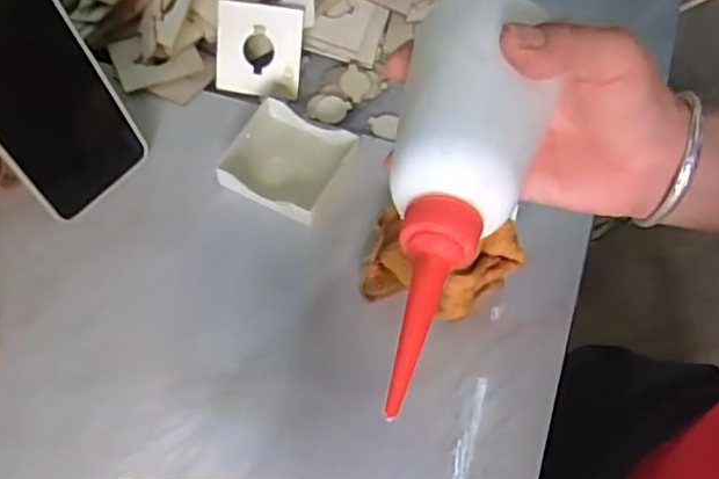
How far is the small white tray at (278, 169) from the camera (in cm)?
46.8
